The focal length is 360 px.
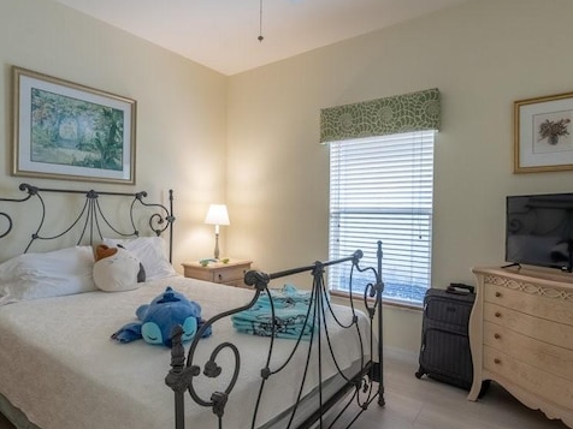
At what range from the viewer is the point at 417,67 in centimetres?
291

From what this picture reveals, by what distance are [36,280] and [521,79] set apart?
137 inches

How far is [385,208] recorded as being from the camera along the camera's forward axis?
3056 millimetres

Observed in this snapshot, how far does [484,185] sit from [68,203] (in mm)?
3178

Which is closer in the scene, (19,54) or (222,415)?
(222,415)

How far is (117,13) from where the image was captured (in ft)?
9.51

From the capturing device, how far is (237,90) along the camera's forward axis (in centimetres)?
404

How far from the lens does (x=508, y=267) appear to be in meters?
2.37

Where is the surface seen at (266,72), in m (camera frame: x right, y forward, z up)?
(-0.21, 3.80, 1.49)

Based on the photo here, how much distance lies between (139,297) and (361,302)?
6.18 ft

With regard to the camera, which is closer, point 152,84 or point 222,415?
point 222,415

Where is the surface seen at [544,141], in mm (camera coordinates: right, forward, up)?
(1707, 2376, 483)

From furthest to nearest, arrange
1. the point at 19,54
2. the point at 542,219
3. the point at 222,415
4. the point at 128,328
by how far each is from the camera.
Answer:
1. the point at 19,54
2. the point at 542,219
3. the point at 128,328
4. the point at 222,415

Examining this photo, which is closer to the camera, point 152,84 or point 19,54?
point 19,54

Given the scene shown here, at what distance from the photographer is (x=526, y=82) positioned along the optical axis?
2.47m

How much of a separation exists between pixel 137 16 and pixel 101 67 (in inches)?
20.3

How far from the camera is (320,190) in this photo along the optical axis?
340 centimetres

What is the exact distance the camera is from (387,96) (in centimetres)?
303

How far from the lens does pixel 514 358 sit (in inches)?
82.5

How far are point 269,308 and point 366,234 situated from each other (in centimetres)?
158

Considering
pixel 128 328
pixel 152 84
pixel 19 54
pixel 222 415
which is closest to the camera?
pixel 222 415

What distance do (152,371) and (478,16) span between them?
10.2 ft

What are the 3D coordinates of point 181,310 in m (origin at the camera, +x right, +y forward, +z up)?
(-0.46, 1.54, -0.42)
